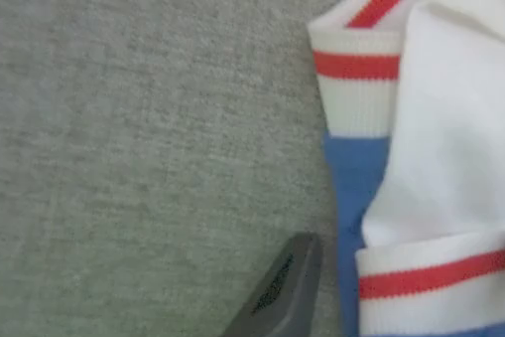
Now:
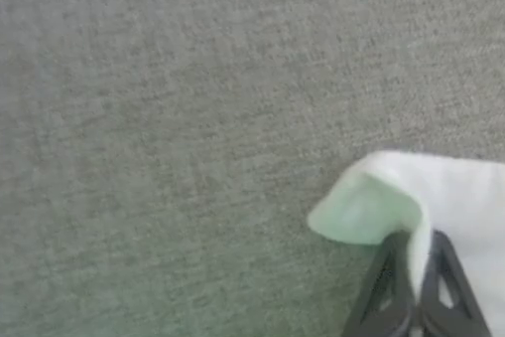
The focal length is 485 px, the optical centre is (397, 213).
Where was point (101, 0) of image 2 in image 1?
out of view
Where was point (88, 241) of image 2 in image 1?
out of view
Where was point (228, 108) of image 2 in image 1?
out of view
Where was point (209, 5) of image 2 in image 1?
out of view
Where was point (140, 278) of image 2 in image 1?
out of view
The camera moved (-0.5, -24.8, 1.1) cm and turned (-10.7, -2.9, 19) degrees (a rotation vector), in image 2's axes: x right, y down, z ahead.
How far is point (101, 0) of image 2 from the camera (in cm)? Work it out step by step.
Same point in image 1: out of view, so can't triangulate
Estimated depth ≈ 9.3 cm
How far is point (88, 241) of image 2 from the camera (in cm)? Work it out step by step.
Same point in image 1: out of view, so can't triangulate
Estimated depth ≈ 8.7 cm
